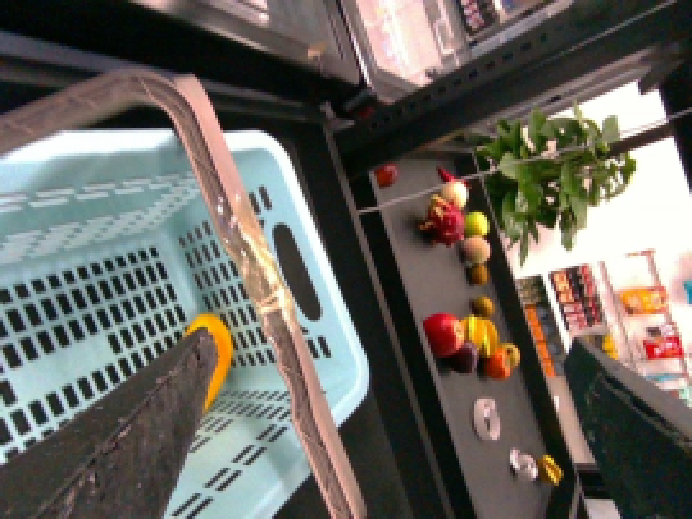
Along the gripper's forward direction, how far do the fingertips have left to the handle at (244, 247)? roughly 10.4 cm
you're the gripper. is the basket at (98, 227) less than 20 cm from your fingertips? no
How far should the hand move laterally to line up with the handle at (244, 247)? left 5.9 cm
